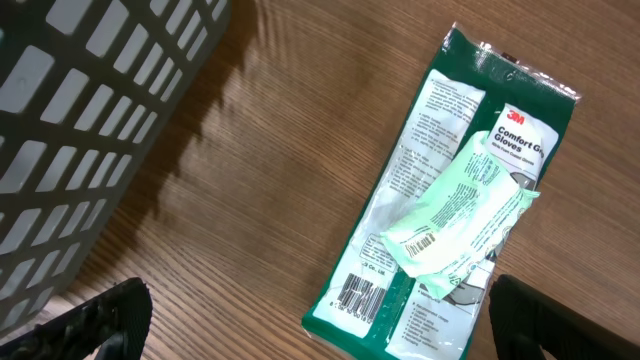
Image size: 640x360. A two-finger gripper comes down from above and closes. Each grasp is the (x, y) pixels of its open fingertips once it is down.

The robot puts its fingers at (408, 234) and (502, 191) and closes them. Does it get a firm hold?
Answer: No

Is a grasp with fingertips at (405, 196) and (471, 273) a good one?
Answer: Yes

